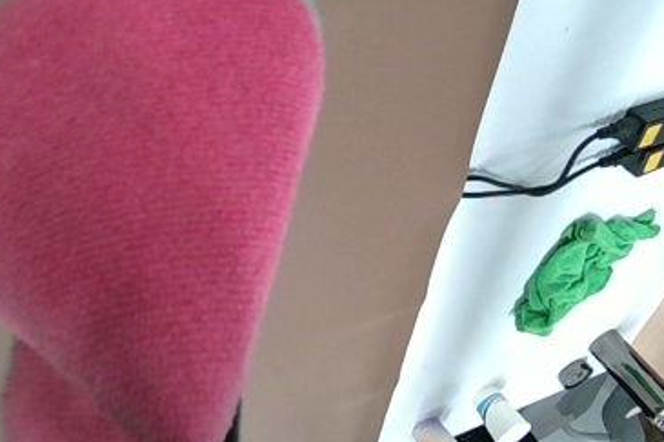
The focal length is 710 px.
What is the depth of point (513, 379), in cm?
118.6
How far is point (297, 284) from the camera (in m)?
0.735
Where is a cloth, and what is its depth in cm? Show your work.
Location: (575, 270)
Endpoints: (517, 325), (624, 218)
Apparent size = √((624 − 517)² + (325 − 218)²) = 151 px
Physical size ≈ 20.6 cm
Depth = focal length × physical size ÷ apparent size = 710 × 20.6 ÷ 151 = 96.9 cm
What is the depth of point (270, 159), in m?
0.143
